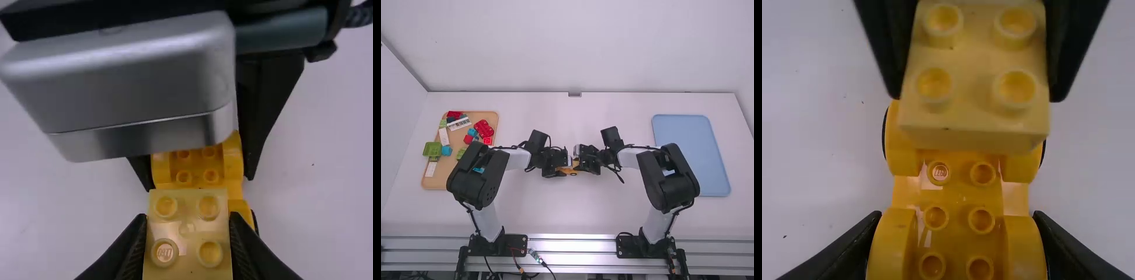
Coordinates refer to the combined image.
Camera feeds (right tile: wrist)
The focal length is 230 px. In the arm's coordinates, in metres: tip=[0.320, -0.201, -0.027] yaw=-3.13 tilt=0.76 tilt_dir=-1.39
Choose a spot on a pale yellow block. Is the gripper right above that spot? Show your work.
Pale yellow block: pixel (974, 88)
Spot straight below the gripper: (954, 225)
Offset right in the image ≈ 0.013 m
Offset up in the image ≈ 0.032 m
Image right, in the arm's axes = (cos(yaw), sin(yaw)) = (cos(-3.13), sin(-3.13)) = (-1.000, -0.012)
Image up, in the arm's axes = (-sin(yaw), cos(yaw)) = (0.012, -1.000)
Move = offset right × image right + offset up × image up = 0.013 × (-1.000, -0.012) + 0.032 × (0.012, -1.000) = (-0.013, -0.032) m
New position = tip + move = (0.320, -0.201) + (-0.013, -0.032) = (0.307, -0.233) m
Length of the move = √((-0.013)² + (-0.032)²) = 0.035 m
Lined up (within 0.02 m)? 0.035 ≥ 0.02, so no
